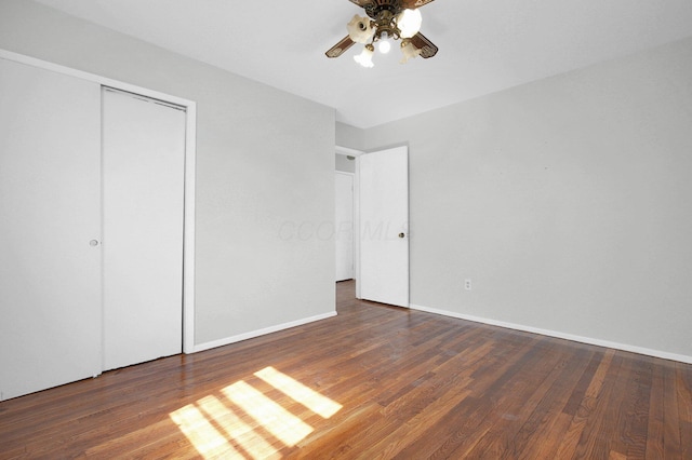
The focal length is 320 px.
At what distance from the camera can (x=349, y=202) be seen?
22.2 feet

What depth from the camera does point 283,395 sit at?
2.10 metres

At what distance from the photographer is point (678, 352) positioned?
8.55 feet

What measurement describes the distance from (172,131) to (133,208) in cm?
76

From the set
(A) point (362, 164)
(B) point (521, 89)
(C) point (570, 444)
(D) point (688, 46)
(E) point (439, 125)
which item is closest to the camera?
(C) point (570, 444)

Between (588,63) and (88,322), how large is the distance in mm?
4772

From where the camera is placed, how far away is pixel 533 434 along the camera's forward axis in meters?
1.69

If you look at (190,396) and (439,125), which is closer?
(190,396)

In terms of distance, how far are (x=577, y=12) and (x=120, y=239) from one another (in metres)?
3.79

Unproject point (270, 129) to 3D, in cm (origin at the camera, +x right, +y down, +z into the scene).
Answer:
(-81, -109, 341)

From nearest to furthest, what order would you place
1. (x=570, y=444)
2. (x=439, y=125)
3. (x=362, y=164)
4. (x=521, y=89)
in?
(x=570, y=444), (x=521, y=89), (x=439, y=125), (x=362, y=164)

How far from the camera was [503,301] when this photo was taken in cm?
355

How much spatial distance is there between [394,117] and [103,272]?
12.3ft

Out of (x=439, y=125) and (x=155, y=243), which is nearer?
(x=155, y=243)

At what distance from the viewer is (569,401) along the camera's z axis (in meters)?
2.02

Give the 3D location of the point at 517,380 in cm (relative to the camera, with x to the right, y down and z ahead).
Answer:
(124, 109, 229)

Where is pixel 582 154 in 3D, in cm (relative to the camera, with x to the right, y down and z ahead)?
(228, -73, 306)

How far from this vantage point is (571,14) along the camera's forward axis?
89.3 inches

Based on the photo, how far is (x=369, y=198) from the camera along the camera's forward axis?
4.78 metres

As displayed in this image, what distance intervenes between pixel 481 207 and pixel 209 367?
10.7 feet

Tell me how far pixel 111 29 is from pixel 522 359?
423 cm

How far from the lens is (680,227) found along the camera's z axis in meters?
2.61

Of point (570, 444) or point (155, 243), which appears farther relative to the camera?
point (155, 243)
